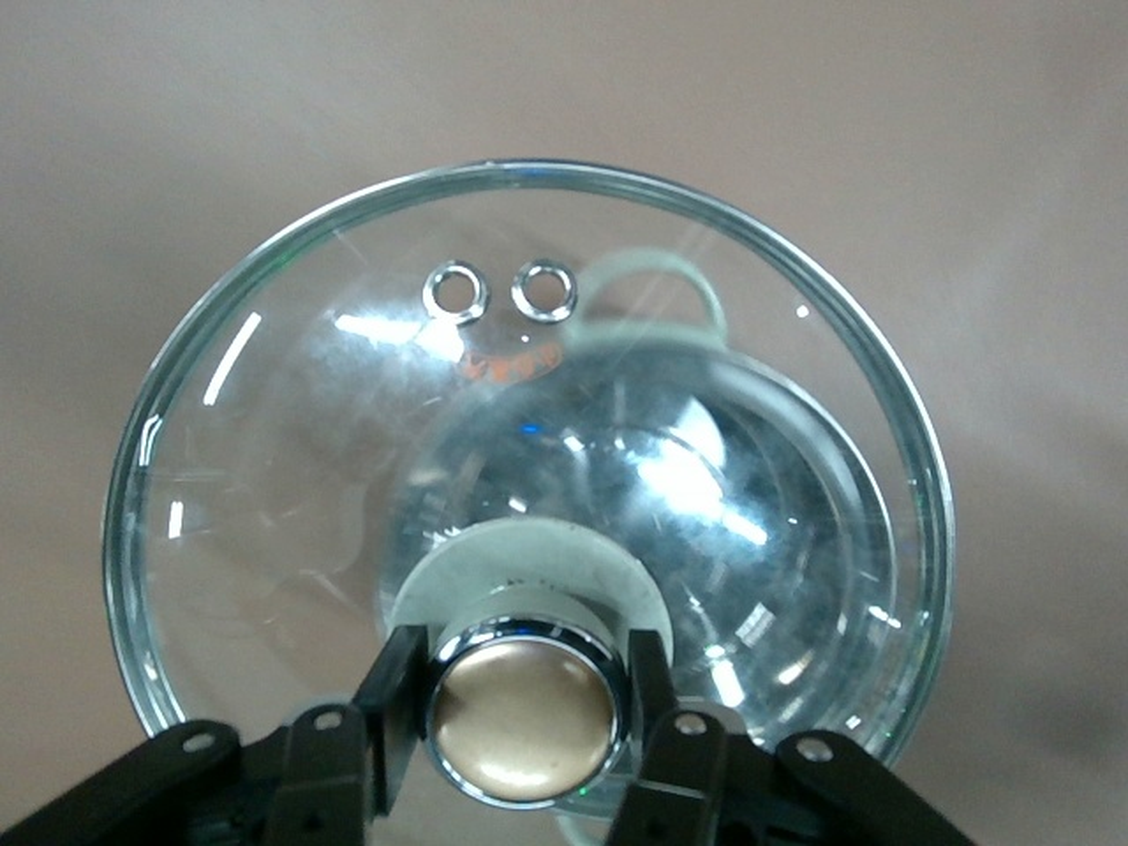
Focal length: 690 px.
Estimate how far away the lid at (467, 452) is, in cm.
19.1
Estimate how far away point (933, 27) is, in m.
0.395
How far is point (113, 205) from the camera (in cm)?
41.0
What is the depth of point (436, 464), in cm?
20.9
